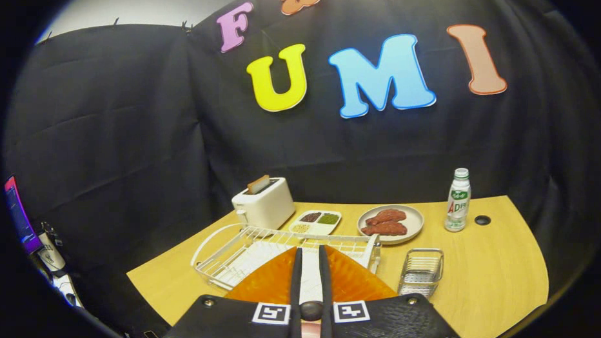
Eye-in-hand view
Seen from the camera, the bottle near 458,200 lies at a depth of 16 in.
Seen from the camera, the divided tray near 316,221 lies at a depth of 27 in.
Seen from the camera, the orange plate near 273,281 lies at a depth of 4 in.
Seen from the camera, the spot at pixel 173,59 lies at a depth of 33 in.
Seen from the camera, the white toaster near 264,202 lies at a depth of 26 in.
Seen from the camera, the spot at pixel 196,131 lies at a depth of 40 in.
